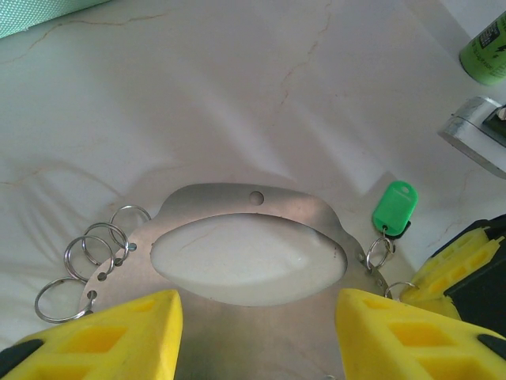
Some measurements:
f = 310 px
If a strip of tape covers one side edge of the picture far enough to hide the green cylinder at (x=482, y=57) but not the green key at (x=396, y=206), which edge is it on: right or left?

right

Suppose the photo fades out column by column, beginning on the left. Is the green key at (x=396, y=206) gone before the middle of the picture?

no

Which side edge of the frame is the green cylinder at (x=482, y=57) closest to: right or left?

right

